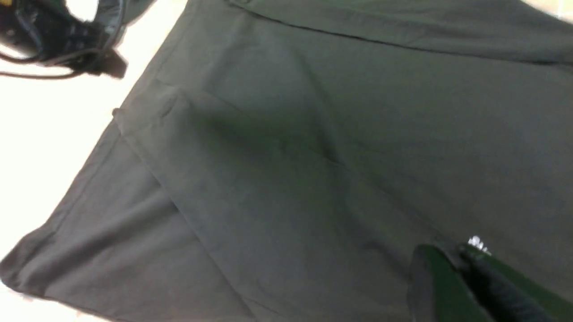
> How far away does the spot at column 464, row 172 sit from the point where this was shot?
around 40.6 cm
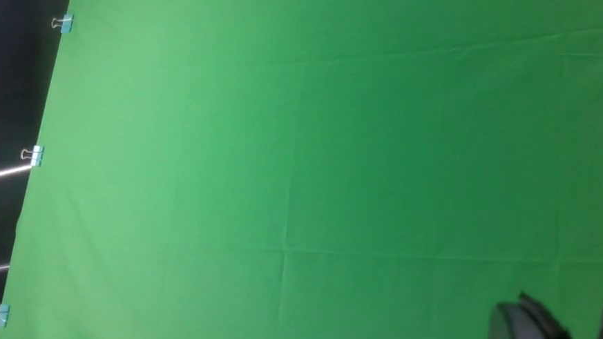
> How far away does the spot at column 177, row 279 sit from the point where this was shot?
around 70.3 cm
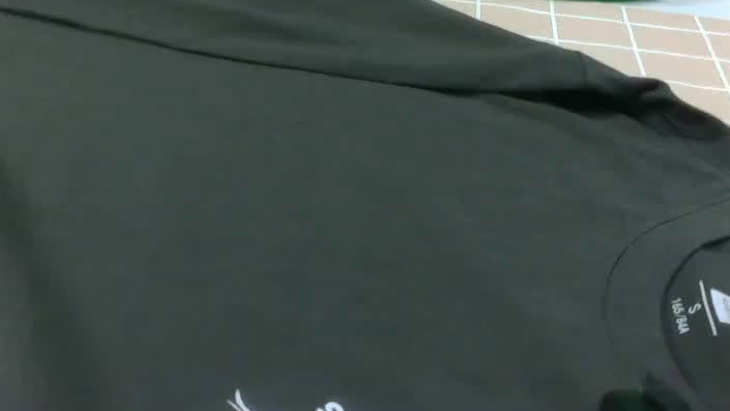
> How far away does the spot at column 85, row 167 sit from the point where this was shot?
around 42.1 cm
